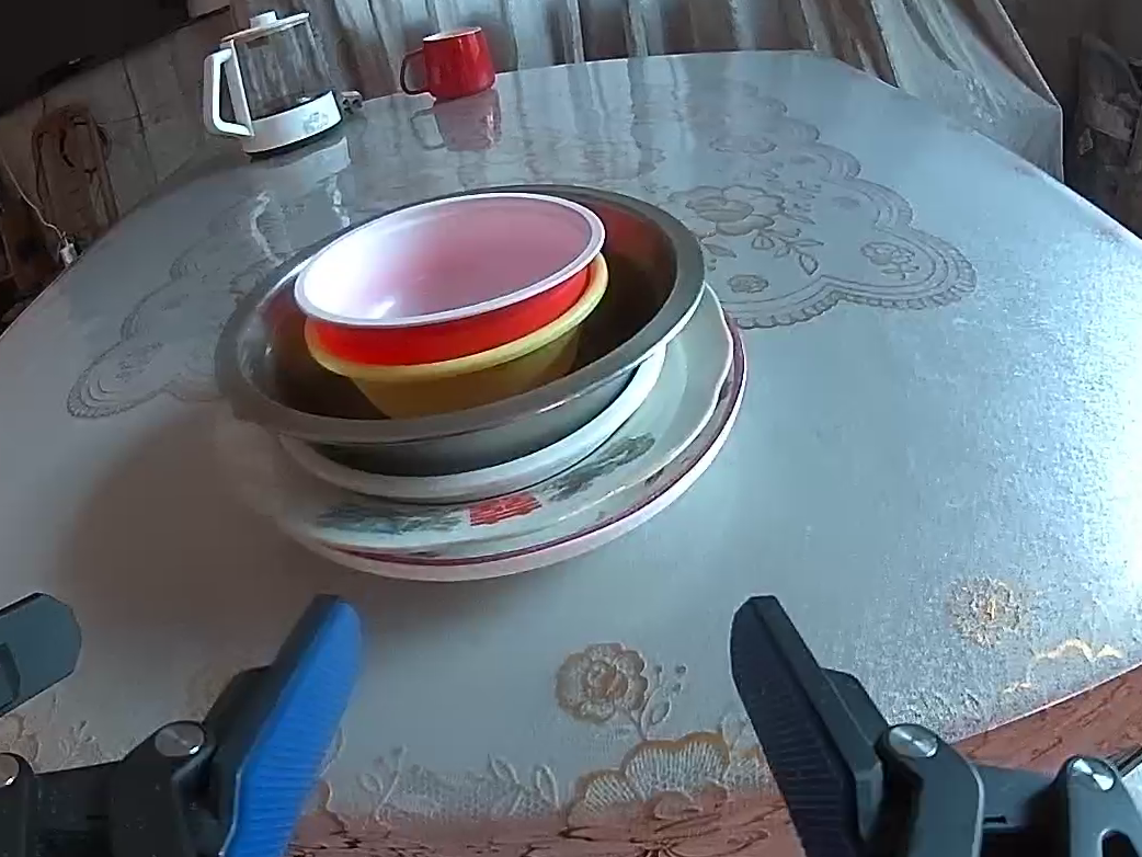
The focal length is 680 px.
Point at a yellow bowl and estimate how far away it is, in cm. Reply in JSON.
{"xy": [463, 383], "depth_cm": 20.9}
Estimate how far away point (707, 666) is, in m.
0.183
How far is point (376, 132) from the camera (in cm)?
72.9
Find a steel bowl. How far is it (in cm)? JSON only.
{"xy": [269, 377], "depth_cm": 22.2}
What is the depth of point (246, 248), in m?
0.501
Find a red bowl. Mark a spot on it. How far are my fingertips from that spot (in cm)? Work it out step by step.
Where the fingertips would meet: pixel (549, 609), depth ~ 12.9 cm
Red bowl: pixel (493, 328), depth ~ 20.7 cm
Ahead = object depth - fingertip depth = 20.7 - 12.9 = 7.8 cm
Right of the fingertips ~ -1.7 cm
Down from the fingertips ~ -6.6 cm
Straight-line distance = sqrt(ahead**2 + right**2 + down**2) = sqrt(7.8**2 + (-1.7)**2 + (-6.6)**2) = 10.4 cm
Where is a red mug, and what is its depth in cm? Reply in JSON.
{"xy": [457, 56], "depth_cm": 76.1}
